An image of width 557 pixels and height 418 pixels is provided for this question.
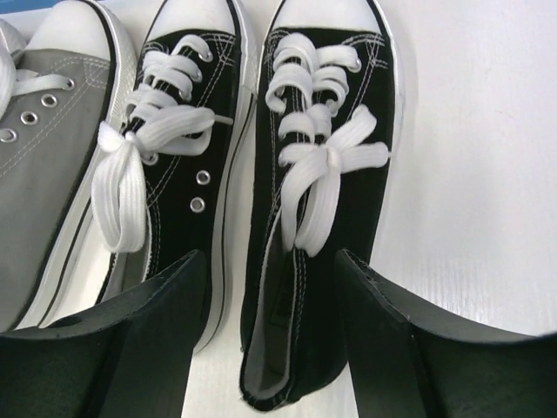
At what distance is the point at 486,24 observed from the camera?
0.225m

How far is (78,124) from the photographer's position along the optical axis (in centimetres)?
22.5

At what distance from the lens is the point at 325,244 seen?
0.155 meters

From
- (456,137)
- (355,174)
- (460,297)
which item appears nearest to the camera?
(355,174)

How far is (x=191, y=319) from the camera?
4.80 inches

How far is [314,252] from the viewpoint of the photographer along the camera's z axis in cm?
14.2

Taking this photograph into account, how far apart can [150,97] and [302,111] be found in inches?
2.96

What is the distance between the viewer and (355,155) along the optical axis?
0.148 meters

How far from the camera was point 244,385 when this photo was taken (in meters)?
0.126

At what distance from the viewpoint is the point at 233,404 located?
0.194 metres

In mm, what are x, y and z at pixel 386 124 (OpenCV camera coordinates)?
(61, -49, 190)

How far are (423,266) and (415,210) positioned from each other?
3.4 centimetres

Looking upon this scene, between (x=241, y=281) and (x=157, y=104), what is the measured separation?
4.41 inches

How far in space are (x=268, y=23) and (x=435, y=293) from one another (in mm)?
223

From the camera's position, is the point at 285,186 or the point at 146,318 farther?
the point at 285,186

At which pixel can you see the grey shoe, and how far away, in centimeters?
(43, 131), 21.3 centimeters

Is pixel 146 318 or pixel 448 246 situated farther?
pixel 448 246

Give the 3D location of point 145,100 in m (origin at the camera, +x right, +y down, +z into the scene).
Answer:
(-0.064, -0.054, 0.164)
